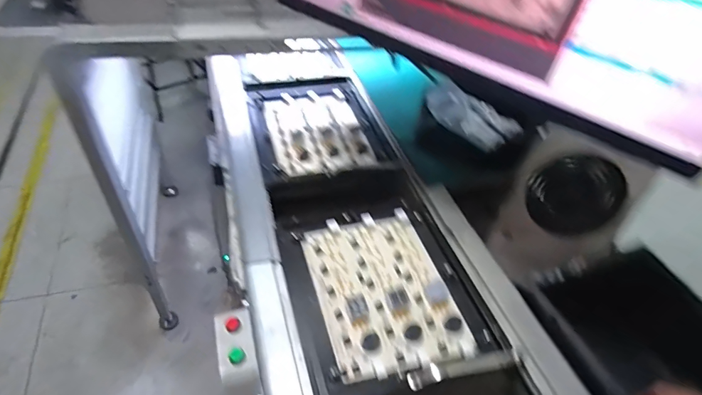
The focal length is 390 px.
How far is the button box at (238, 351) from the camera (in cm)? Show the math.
Opposite edges: (231, 310), (241, 384)
Real span ≈ 8.3 cm
Span in pixels = √((241 - 231)² + (384 - 310)²) = 75 px
Distance = focal length · real span / span in pixels = 390 · 8.3 / 75 = 43.2 cm
